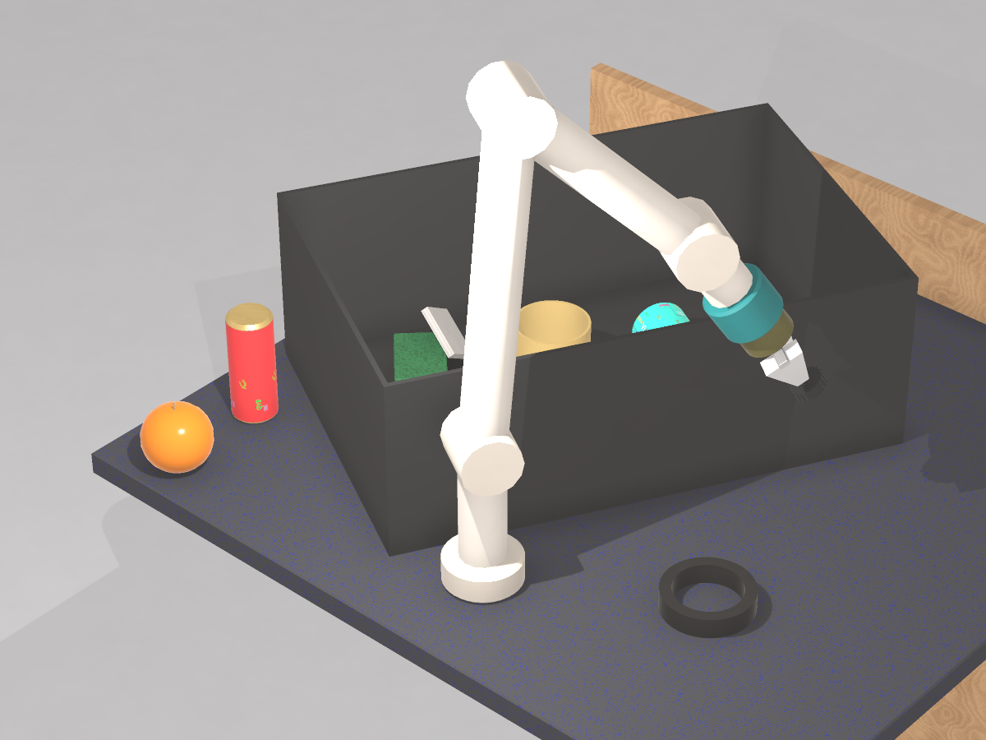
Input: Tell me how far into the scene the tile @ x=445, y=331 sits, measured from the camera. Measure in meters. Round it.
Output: 3.3 metres
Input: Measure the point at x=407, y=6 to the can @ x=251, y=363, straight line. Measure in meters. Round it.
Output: 2.5 metres
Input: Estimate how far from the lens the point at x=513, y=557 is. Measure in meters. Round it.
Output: 3.0 metres
